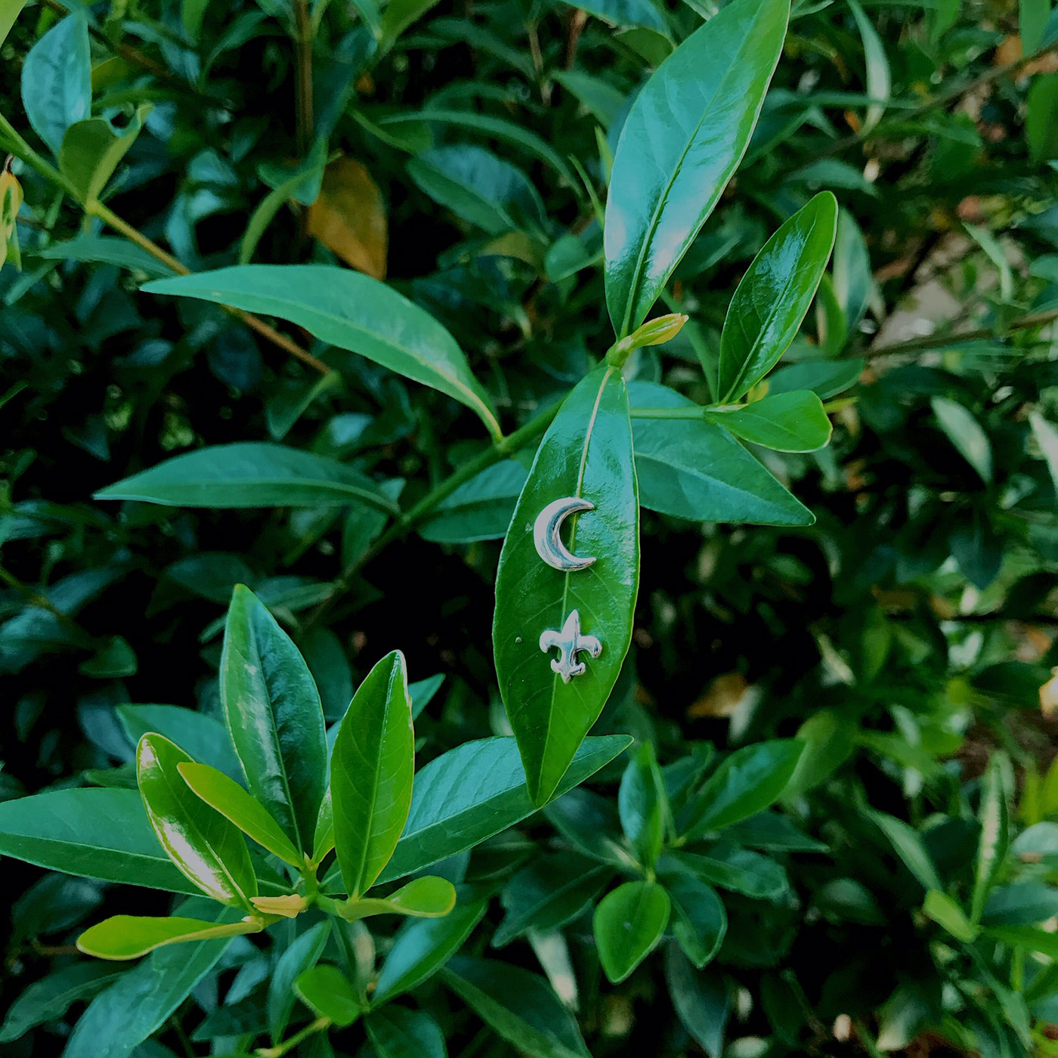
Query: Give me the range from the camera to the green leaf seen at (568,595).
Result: 0.141 m
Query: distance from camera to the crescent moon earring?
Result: 0.141 m
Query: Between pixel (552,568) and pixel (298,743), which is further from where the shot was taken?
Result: pixel (298,743)
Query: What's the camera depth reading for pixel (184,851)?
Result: 0.146 m
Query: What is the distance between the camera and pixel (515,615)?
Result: 0.139 m
